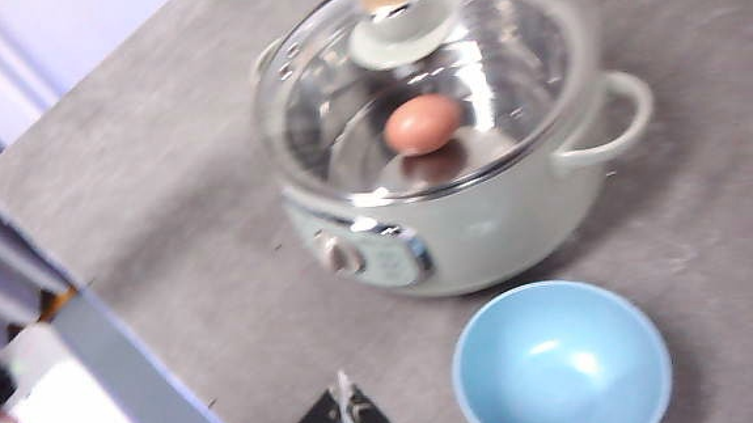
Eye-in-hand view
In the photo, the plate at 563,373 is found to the right of the gripper.
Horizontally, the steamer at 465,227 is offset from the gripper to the right.
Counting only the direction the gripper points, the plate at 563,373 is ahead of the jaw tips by 229 mm.
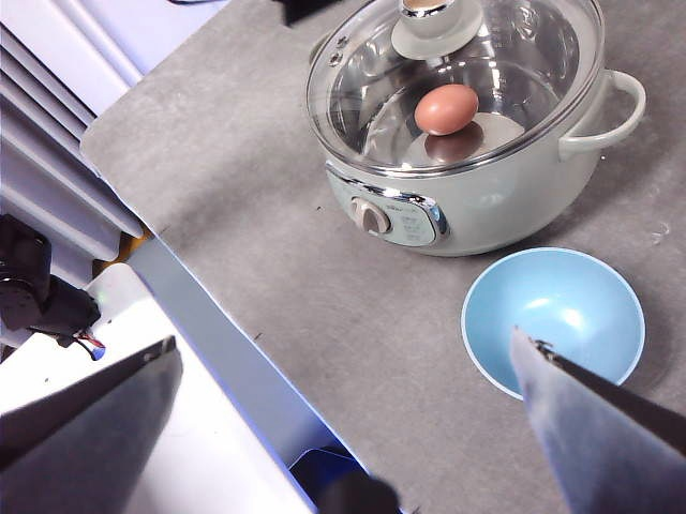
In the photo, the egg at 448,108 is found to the right of the gripper.
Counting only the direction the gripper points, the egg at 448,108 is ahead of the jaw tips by 323 mm.
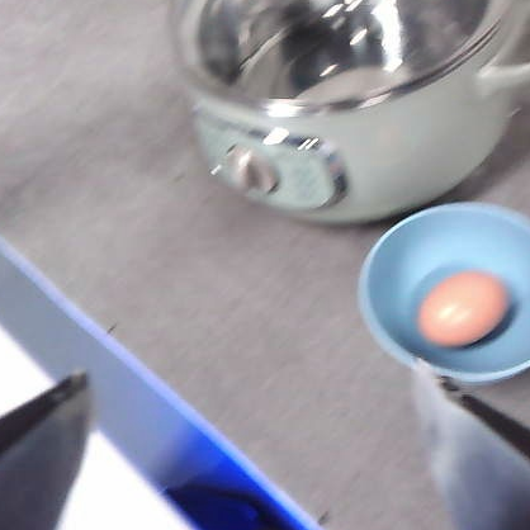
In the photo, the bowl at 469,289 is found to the right of the gripper.
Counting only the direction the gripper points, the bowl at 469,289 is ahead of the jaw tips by 217 mm.
